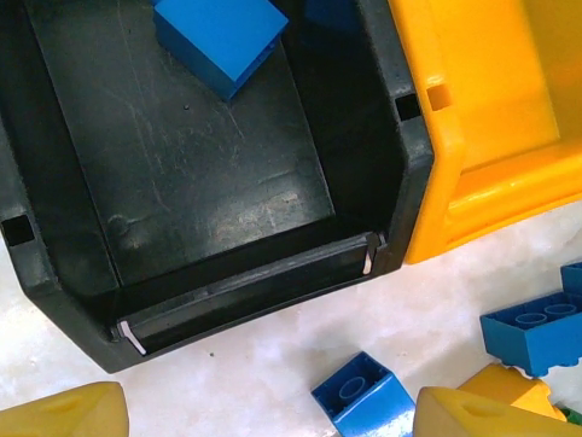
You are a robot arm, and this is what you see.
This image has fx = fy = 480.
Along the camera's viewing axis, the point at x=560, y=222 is twenty-four centimetres out.
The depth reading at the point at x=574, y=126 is twenty-three centimetres.
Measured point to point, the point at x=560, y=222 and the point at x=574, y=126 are five centimetres apart.
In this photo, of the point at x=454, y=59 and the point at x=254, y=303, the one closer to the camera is the point at x=254, y=303.
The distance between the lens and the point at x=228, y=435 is twenty-one centimetres.
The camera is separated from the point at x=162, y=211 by twenty centimetres.
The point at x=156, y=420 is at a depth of twenty centimetres.
